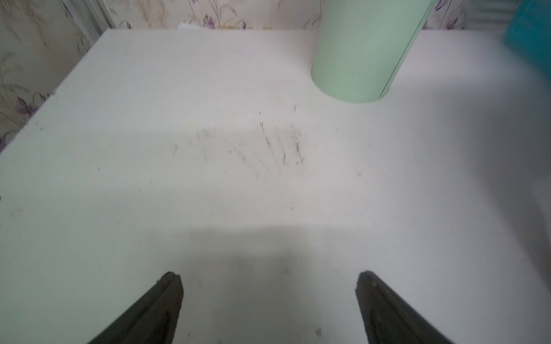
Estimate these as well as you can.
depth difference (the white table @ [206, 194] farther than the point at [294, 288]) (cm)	3.4
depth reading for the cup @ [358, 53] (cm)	20.0
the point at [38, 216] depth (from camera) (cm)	15.6
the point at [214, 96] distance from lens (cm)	24.1
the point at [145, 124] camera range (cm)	21.2
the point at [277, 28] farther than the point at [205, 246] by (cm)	22.9
